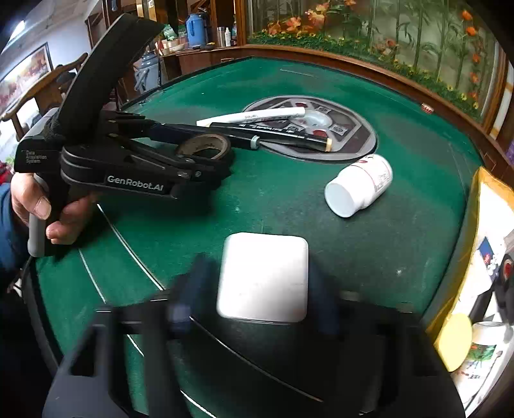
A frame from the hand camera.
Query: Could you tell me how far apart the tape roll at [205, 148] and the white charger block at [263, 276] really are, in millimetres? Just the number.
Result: 153
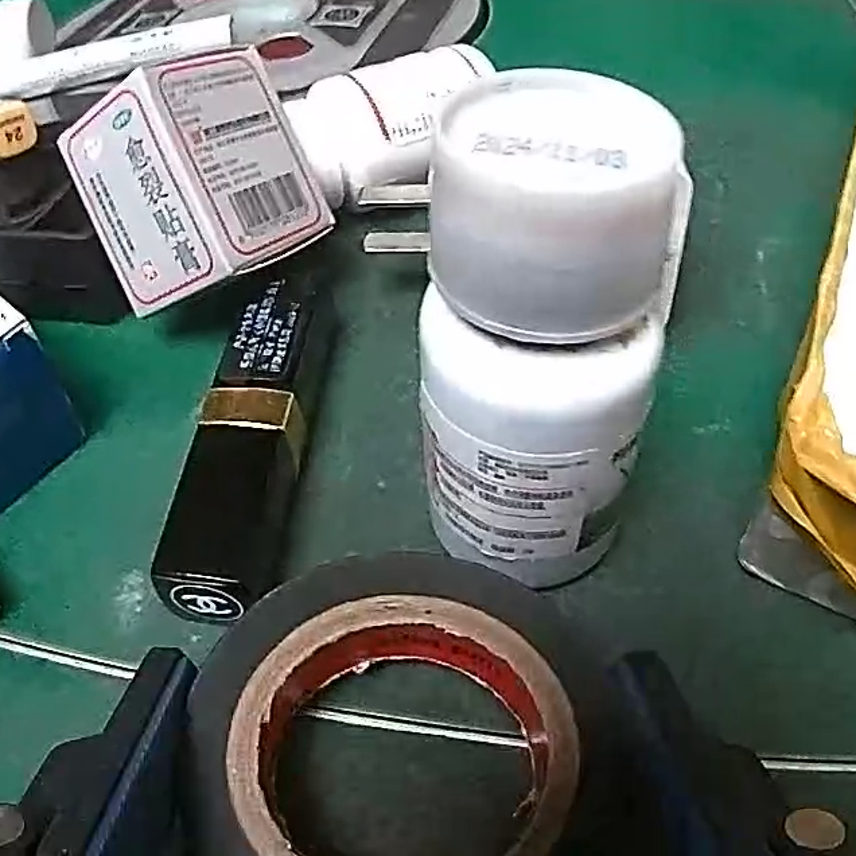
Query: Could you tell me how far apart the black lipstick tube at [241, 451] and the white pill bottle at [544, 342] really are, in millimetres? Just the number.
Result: 67
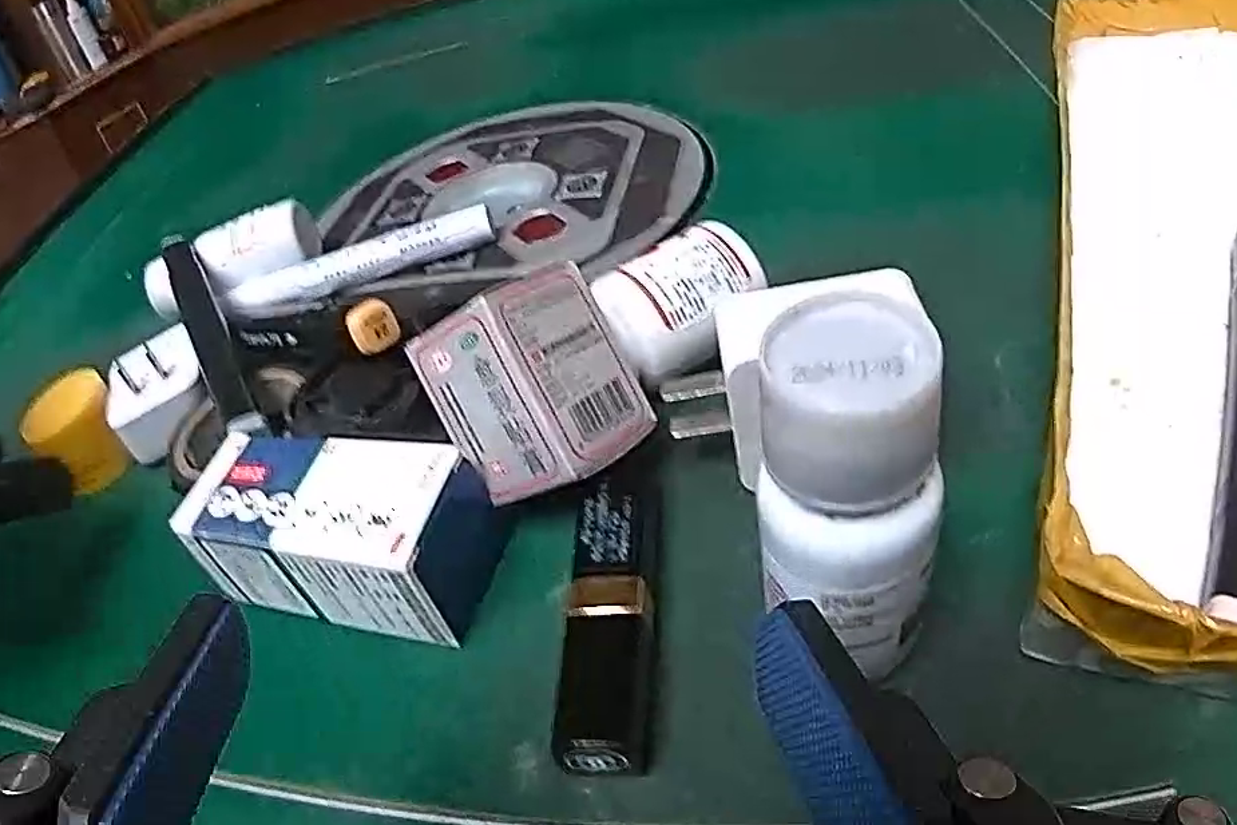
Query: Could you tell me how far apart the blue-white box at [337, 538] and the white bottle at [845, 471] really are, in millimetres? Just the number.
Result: 113
